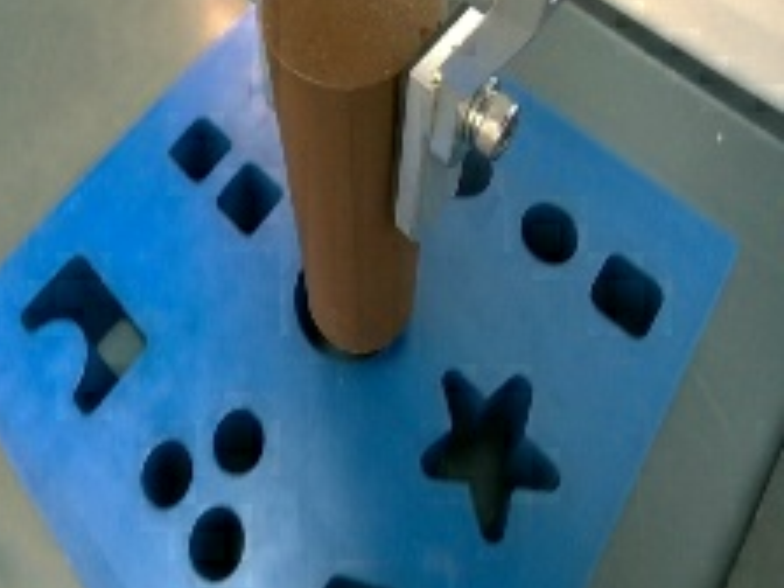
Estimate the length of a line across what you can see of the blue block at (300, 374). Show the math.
True size ~ 24.0 cm
Endpoints: (23, 246), (614, 519)
Apparent size = sqrt((614 - 23)**2 + (519 - 246)**2) = 651 px
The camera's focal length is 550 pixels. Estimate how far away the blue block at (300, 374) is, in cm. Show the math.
Depth = focal length * true size / apparent size = 550 * 24.0 / 651 = 20.3 cm
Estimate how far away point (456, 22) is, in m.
0.108
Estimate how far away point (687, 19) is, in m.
0.066
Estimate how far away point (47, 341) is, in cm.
21.5
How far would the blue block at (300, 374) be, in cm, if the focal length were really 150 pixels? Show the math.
Depth = focal length * true size / apparent size = 150 * 24.0 / 651 = 5.5 cm
